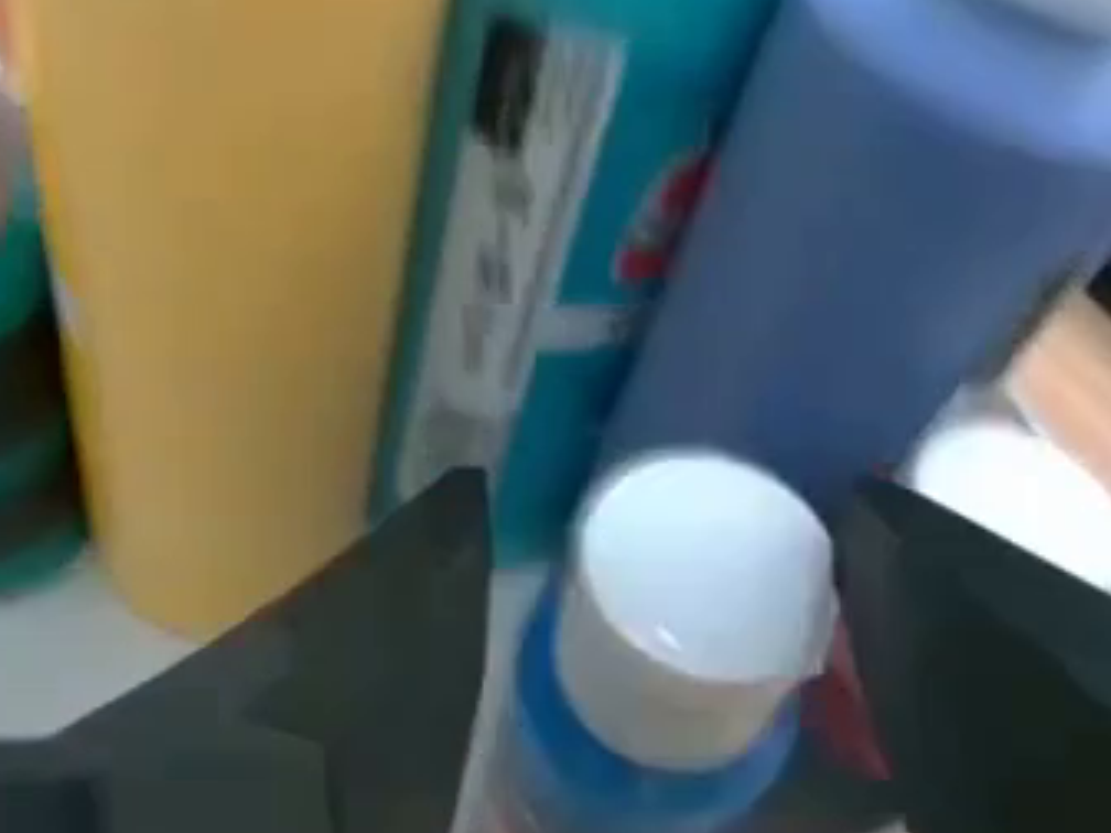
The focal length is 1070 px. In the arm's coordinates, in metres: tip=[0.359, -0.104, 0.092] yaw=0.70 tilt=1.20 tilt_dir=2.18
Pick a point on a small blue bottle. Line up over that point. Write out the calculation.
Small blue bottle: at (656, 666)
Going straight down, the gripper lands at: (683, 558)
Gap right in the image ≈ -0.003 m
Gap up in the image ≈ -0.013 m
Image right, in the arm's axes = (cos(yaw), sin(yaw)) = (cos(0.70), sin(0.70)) = (0.765, 0.644)
Image up, in the arm's axes = (-sin(yaw), cos(yaw)) = (-0.644, 0.765)
Move = gap right × image right + gap up × image up = -0.003 × (0.765, 0.644) + (-0.013) × (-0.644, 0.765) = (0.006, -0.012) m
Goal = tip + move = (0.359, -0.104) + (0.006, -0.012) = (0.365, -0.116) m
Length of the move = √(0.006² + (-0.012)²) = 0.013 m
Lined up before the move (within 0.02 m)? 0.013 < 0.02, so yes
